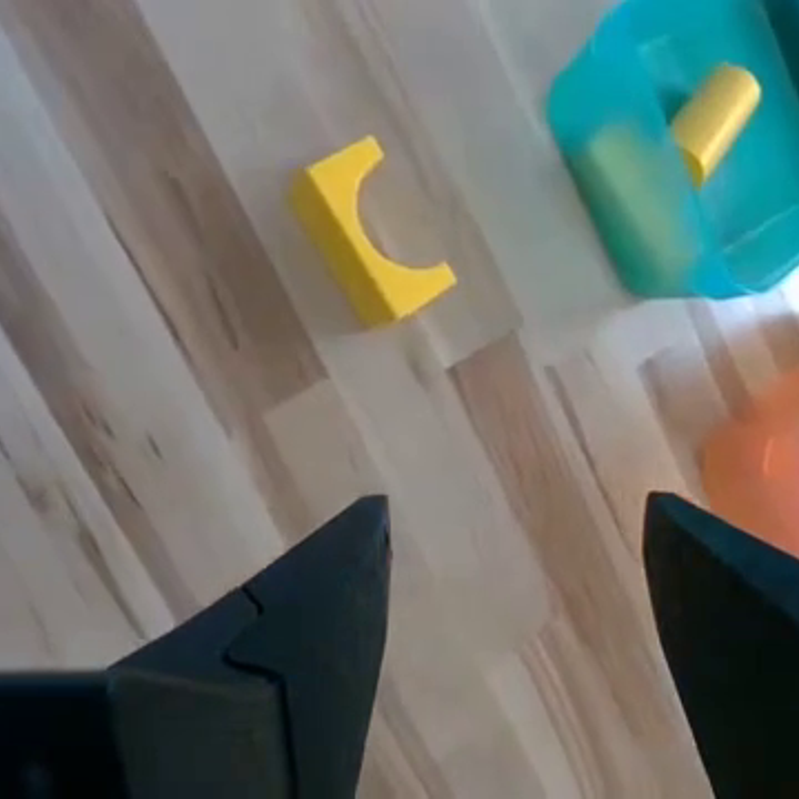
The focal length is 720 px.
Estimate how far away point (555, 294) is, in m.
0.324
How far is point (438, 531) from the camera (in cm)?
29.1
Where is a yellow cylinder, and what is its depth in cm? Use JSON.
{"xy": [713, 118], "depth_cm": 33.1}
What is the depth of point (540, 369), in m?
0.318
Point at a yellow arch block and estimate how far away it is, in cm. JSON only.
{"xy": [391, 289], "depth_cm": 25.4}
